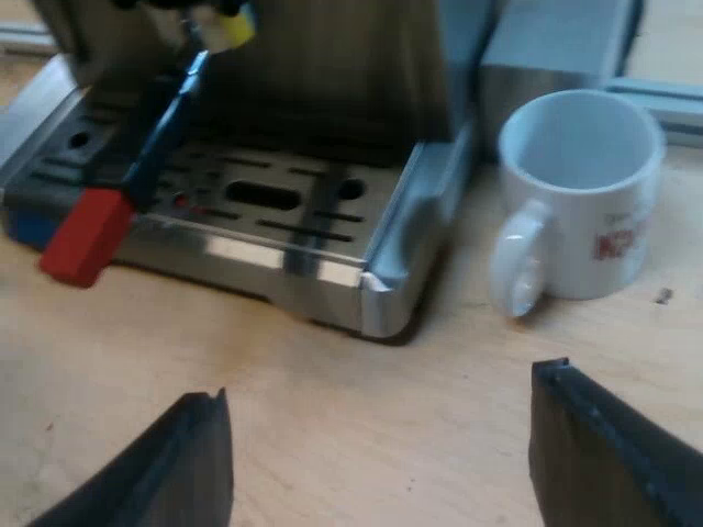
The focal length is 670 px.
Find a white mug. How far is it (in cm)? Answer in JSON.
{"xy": [582, 192], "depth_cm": 33.9}
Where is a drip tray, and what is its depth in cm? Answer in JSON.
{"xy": [275, 203], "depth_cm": 43.6}
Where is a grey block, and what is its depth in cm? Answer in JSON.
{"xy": [555, 55], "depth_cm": 42.8}
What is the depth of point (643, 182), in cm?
34.2
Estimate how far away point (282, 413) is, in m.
0.40
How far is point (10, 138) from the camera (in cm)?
52.9
